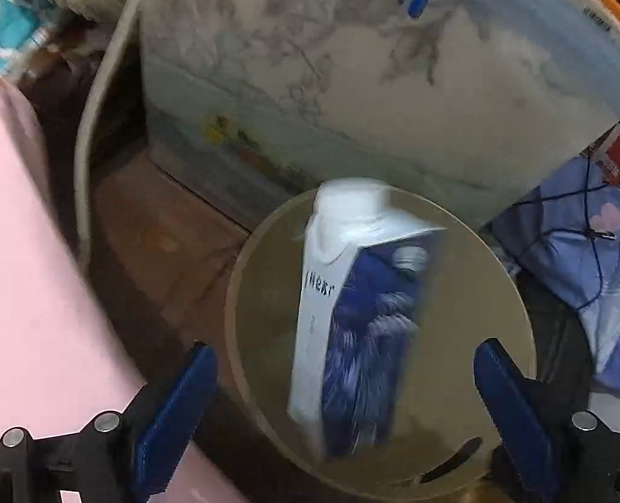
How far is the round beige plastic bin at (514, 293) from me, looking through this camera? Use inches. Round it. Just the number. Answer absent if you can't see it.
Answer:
10
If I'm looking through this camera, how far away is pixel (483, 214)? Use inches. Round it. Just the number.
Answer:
11
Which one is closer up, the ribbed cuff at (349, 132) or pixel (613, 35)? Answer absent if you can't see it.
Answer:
absent
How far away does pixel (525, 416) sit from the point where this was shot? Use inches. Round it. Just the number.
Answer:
3
